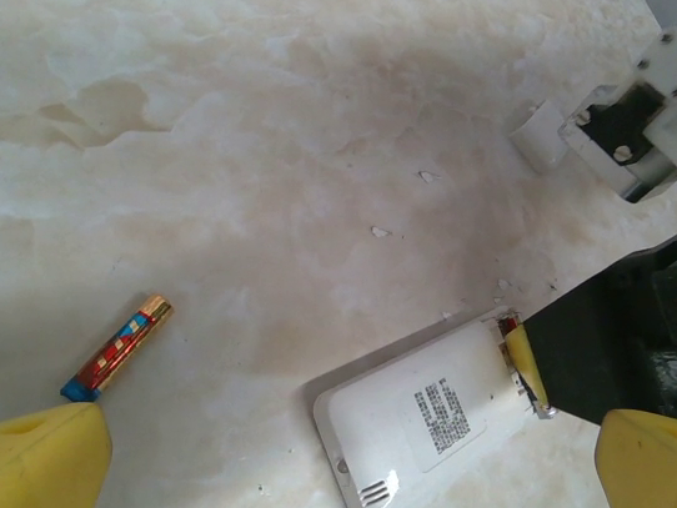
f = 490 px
How far away from the viewer does the point at [585, 383] sit?
a. 396 millimetres
b. 861 millimetres
c. 182 millimetres
Answer:
c. 182 millimetres
How far away from the viewer does the point at [111, 127] sit?
a. 193 millimetres
b. 484 millimetres
c. 305 millimetres
Answer:
a. 193 millimetres
How far away from the viewer does the point at [50, 473] sit?
a. 78 millimetres
b. 165 millimetres
c. 37 millimetres
d. 349 millimetres
Answer:
a. 78 millimetres
How far away from the viewer does the point at [247, 49] sit?
a. 131 millimetres
b. 238 millimetres
Answer:
b. 238 millimetres
How far away from the viewer does the point at [372, 277] sit?
a. 230 millimetres
b. 348 millimetres
Answer:
a. 230 millimetres
